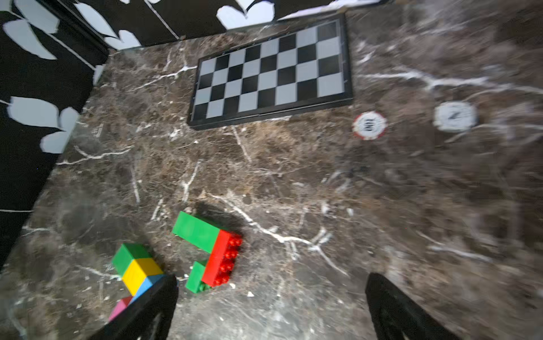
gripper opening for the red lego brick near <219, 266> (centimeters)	3.4
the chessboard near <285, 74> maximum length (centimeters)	27.6
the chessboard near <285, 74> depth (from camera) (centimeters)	30.5
